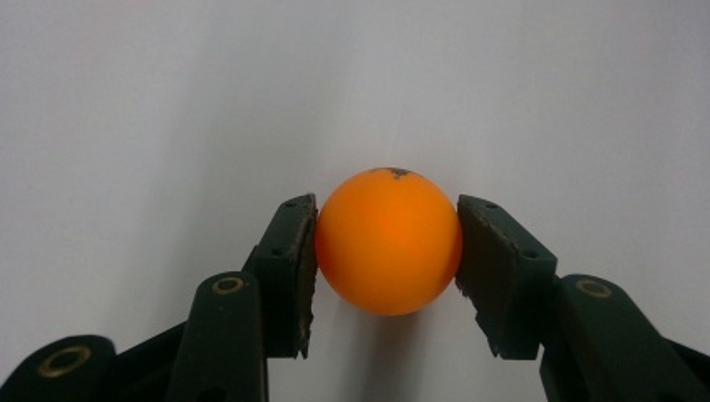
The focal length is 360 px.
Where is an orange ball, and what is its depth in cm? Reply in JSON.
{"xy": [387, 242], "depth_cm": 7.7}
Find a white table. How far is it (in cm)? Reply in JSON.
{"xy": [168, 101], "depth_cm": 16.6}
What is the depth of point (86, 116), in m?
0.17
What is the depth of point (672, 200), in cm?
13.3
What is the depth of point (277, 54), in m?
0.17
